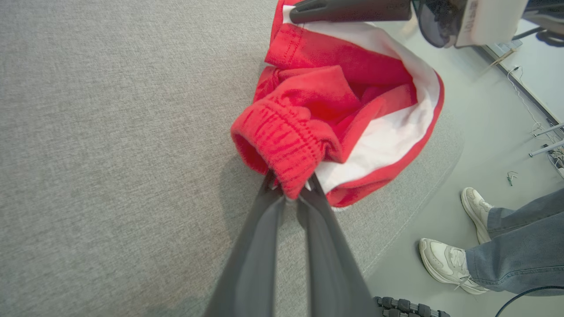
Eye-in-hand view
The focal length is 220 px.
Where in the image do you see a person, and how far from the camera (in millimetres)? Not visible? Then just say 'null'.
(515, 247), 507 mm
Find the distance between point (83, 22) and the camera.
Roughly 156 mm.
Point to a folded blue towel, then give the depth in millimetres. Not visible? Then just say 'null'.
null
